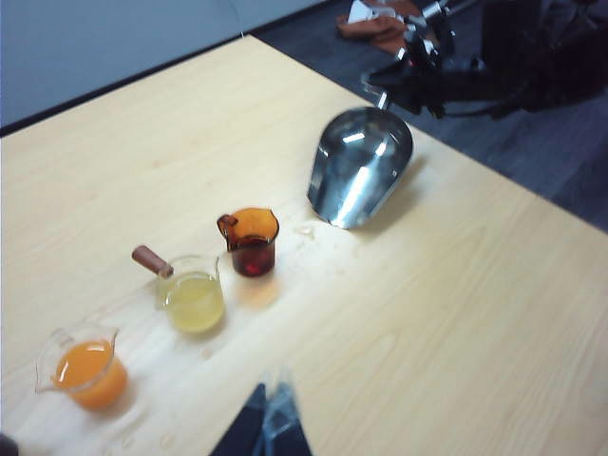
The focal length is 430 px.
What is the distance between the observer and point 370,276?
0.50 meters

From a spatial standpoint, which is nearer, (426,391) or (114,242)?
(426,391)

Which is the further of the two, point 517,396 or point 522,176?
point 522,176

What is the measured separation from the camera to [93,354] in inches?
14.92

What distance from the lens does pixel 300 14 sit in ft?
8.36

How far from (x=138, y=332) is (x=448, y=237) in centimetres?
37.6

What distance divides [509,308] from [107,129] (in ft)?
1.94

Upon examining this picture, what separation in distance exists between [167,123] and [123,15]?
139.6 centimetres

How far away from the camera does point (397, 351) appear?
1.449ft

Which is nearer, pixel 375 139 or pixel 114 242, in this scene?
pixel 114 242

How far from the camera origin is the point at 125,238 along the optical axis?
1.683ft

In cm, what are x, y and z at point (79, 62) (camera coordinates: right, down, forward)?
(-92.0, -66.1, 171.4)

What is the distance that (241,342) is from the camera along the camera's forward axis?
43.8 centimetres

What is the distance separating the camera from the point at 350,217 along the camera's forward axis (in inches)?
21.28

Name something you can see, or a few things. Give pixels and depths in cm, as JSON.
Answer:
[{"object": "scoop", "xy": [361, 167], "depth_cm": 55.3}]

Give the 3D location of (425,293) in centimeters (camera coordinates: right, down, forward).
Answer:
(12.8, 7.3, 48.9)

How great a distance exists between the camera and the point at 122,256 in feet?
1.63

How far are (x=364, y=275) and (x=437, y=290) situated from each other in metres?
0.08
